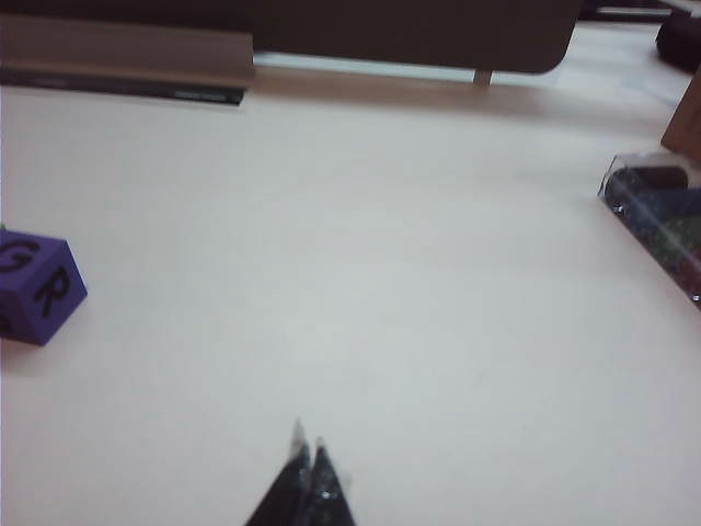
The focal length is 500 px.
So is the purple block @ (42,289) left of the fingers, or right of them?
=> left
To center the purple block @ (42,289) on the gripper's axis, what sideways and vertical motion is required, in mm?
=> left by 195 mm, down by 100 mm
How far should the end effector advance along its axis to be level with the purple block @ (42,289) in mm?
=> ~195 mm
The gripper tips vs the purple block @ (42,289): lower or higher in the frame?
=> lower
